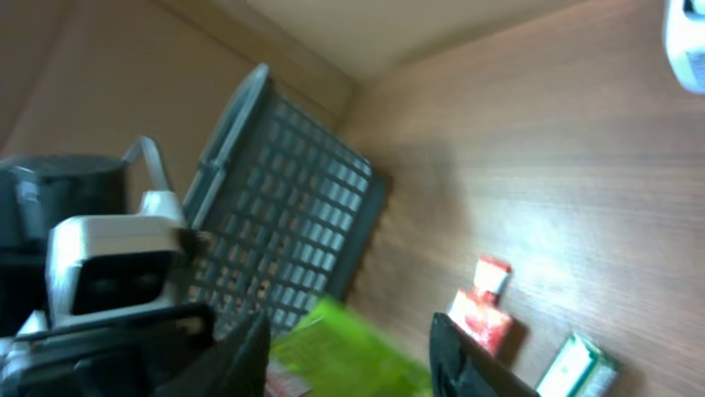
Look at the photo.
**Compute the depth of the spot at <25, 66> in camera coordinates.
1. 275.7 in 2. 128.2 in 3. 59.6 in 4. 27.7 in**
4

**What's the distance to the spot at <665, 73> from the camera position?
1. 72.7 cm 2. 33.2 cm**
2

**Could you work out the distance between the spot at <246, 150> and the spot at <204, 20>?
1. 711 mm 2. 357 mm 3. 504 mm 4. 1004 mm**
3

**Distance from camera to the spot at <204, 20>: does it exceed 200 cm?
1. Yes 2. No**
2

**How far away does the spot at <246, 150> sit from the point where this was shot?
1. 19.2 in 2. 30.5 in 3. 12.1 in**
1

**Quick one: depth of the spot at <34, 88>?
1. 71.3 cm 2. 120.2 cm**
1

